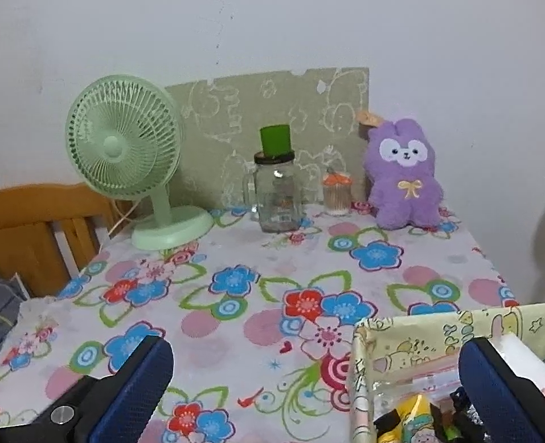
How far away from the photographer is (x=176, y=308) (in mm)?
456

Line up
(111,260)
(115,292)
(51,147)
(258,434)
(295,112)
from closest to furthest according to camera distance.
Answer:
1. (258,434)
2. (115,292)
3. (111,260)
4. (295,112)
5. (51,147)

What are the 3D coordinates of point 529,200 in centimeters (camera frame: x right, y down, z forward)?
(60.7, -5.8, 67.1)

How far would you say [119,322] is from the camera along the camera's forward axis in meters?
0.438

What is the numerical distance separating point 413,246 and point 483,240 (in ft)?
1.112

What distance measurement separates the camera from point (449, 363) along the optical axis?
0.734ft

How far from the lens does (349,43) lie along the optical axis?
24.00 inches

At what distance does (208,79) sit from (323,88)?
23.4cm

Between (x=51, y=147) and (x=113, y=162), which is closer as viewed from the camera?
(x=113, y=162)

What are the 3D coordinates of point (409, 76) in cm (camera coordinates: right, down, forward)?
(26.2, -29.3, 61.6)

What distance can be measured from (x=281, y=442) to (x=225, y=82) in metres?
0.635

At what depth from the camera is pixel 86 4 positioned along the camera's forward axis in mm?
617

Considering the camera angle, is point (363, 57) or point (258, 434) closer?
point (258, 434)

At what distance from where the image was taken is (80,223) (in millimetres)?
812

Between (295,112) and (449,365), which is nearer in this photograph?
(449,365)

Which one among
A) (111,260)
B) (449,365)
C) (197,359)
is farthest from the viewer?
(111,260)

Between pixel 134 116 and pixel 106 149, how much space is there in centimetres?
7.1

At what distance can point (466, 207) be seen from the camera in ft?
2.310

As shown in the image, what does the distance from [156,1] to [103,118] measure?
1.065 feet

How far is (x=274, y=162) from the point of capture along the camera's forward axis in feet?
1.911

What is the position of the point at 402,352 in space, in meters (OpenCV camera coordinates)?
(0.100, 0.103, 0.248)

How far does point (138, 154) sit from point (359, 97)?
1.401 ft

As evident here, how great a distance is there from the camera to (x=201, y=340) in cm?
39.3
